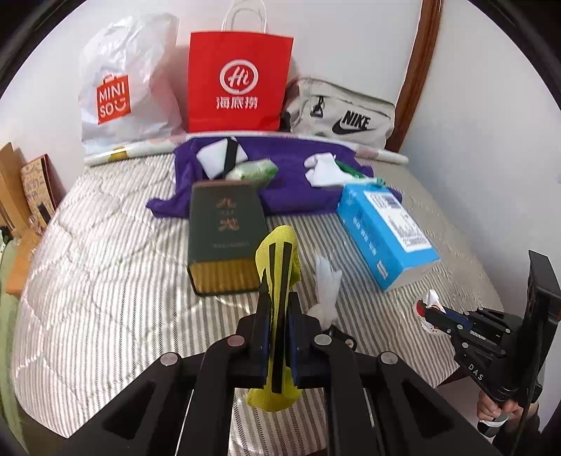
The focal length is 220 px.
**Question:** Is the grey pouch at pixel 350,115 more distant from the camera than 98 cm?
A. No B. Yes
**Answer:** A

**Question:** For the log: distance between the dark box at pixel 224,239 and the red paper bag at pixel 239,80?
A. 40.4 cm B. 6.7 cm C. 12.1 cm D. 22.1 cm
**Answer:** A

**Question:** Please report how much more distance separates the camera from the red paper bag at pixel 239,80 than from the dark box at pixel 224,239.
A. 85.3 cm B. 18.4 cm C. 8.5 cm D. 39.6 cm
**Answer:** B

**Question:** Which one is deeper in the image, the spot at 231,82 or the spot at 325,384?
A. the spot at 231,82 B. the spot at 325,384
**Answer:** A

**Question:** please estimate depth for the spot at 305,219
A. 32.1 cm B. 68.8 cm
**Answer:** A

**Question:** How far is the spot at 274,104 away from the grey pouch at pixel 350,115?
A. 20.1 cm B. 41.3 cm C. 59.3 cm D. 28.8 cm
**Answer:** A

